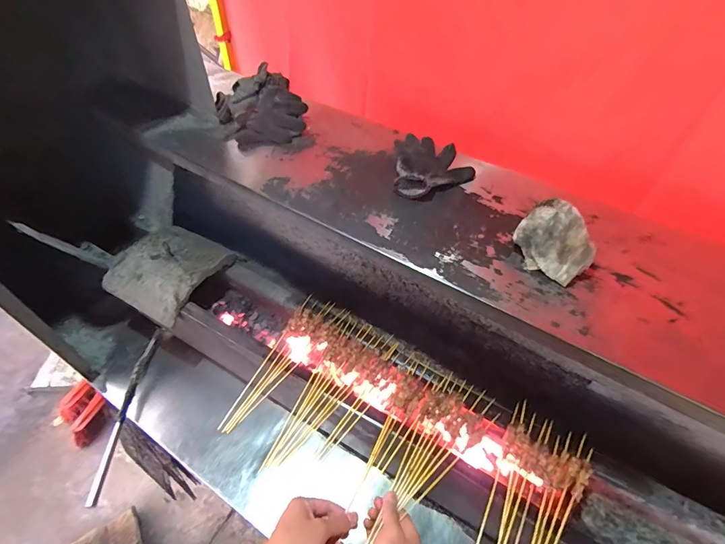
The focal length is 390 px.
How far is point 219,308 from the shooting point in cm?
86.3

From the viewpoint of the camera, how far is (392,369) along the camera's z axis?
2.313 feet

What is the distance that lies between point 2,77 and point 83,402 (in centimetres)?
126.9

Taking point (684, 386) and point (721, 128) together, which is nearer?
point (684, 386)

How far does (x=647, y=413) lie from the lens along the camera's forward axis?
2.207ft

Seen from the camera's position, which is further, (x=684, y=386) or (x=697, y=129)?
(x=697, y=129)

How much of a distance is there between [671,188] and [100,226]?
1.62 meters

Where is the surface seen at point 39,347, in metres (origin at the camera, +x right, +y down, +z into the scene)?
(-1.473, 0.343, 1.774)

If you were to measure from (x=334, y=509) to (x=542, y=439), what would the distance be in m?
0.35

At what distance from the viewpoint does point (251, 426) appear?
82.4 centimetres

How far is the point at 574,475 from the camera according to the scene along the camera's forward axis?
593mm

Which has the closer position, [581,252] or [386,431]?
[581,252]

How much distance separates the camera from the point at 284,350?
72.7cm

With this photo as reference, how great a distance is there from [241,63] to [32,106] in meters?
0.78

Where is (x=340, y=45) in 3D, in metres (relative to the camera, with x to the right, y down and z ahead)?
(-0.058, -0.604, 1.036)

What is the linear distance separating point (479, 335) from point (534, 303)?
0.23m

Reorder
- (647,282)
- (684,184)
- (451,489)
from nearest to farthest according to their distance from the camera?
(647,282)
(451,489)
(684,184)

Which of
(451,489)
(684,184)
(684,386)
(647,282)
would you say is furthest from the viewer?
(684,184)

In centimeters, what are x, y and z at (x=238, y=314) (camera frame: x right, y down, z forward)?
(-27.5, 9.5, 86.4)

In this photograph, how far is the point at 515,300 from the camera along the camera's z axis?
0.57 meters

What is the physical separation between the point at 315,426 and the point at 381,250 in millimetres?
314

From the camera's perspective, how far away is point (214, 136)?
2.763 feet

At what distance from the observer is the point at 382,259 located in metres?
0.65
